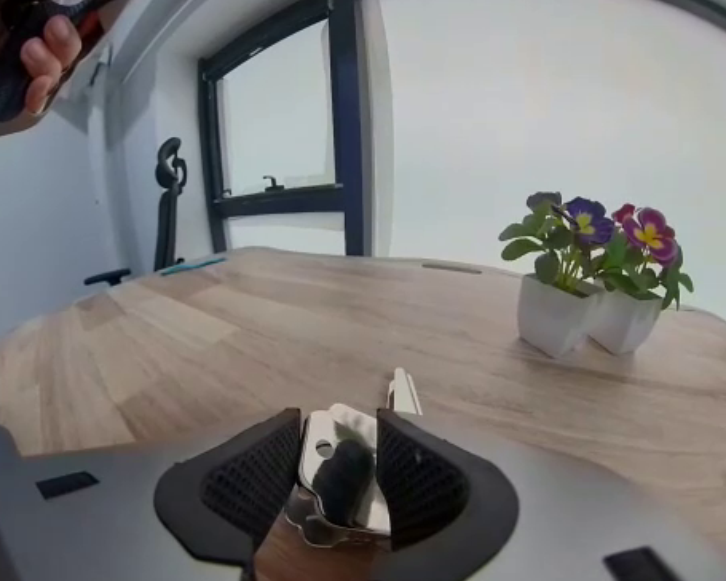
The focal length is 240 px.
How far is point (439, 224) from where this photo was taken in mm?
838

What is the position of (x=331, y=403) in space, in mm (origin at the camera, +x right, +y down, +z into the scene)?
(-22, 83, 165)

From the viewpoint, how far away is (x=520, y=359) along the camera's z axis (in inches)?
8.29

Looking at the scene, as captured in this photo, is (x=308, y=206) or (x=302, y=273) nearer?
(x=302, y=273)

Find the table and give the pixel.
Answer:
[560,412]

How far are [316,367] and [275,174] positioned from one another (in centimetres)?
109.7

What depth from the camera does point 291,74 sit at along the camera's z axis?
799 mm

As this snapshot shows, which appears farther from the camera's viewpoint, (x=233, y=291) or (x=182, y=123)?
(x=182, y=123)

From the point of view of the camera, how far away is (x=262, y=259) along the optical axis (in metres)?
0.59

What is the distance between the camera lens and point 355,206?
826 mm

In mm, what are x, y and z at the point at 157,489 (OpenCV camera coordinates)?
(-51, 52, 37)

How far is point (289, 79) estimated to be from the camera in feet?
2.67

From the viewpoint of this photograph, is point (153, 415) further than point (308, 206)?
No

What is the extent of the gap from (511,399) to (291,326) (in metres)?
0.23

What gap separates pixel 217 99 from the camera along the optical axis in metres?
0.97

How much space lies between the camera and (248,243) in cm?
123.0

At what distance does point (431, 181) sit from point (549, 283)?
2.412ft

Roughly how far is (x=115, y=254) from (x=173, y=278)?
54.38 inches
